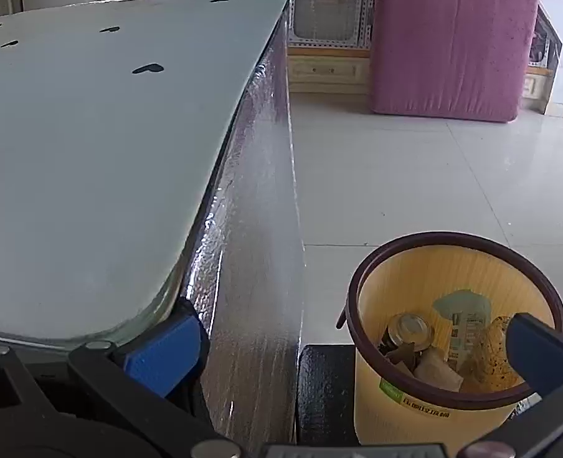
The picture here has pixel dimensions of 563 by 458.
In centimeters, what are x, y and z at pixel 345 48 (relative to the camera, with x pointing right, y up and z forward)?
(28.6, 85.2, 208.0)

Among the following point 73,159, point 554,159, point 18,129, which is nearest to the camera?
point 73,159

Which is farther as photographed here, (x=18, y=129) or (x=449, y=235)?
(x=449, y=235)

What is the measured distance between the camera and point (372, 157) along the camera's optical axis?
5.712ft

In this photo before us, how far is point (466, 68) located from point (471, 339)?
1655mm

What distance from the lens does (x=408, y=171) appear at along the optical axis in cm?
166.3

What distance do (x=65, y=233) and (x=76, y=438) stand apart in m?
0.126

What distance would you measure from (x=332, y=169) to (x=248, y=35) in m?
1.268

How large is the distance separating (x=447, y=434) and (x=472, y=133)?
1.786 meters

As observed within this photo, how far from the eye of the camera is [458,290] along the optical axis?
0.576 m

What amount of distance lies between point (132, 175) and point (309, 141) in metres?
1.666

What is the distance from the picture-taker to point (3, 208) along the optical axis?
0.632ft

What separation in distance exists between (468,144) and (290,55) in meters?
0.940

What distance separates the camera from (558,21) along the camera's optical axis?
1841 millimetres

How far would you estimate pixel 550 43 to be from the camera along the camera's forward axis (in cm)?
192.8

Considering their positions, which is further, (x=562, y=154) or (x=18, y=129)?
(x=562, y=154)

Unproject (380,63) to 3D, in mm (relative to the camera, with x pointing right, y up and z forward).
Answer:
(416, 712, 1889)

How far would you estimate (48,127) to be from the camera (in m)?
0.264

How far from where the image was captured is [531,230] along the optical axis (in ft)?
4.533

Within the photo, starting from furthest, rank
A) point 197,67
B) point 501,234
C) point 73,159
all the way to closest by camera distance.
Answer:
point 501,234 > point 197,67 > point 73,159

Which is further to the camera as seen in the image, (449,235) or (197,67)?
(449,235)

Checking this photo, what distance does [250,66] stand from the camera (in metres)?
0.337

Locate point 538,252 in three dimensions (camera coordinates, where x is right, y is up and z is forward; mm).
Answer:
(793, -82, 1292)
